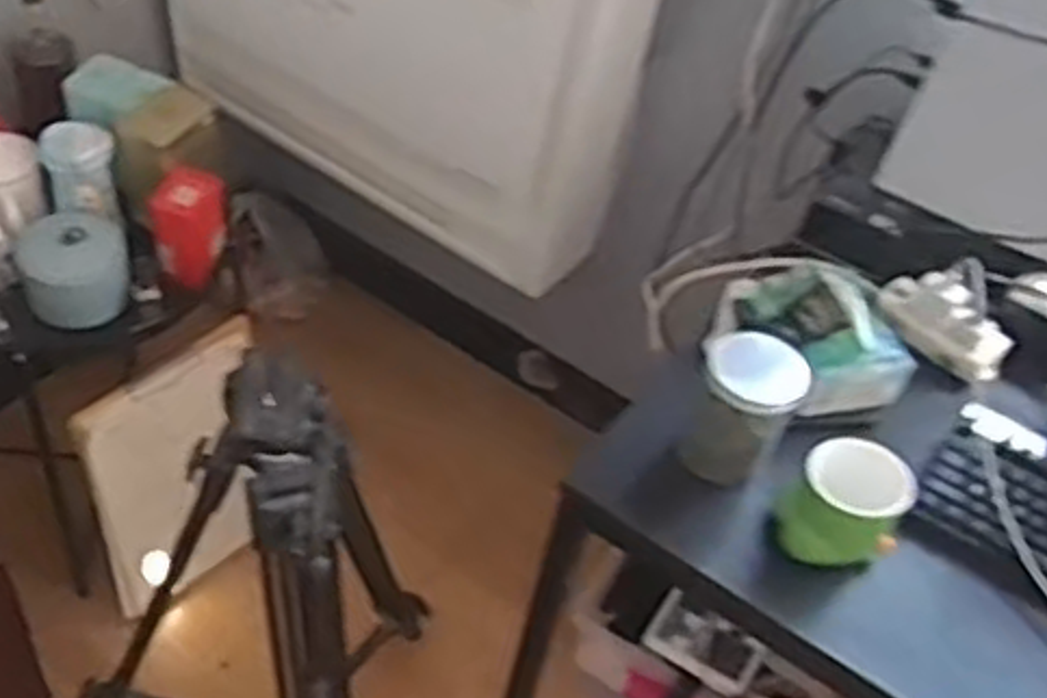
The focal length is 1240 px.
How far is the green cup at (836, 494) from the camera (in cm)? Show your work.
Edges: (774, 502), (915, 502)
Physical size ≈ 12.5 cm
Size in pixels = 915 − 774 = 141 px
Distance from the camera = focal length × physical size ÷ size in pixels = 1240 × 12.5 ÷ 141 = 109.9 cm
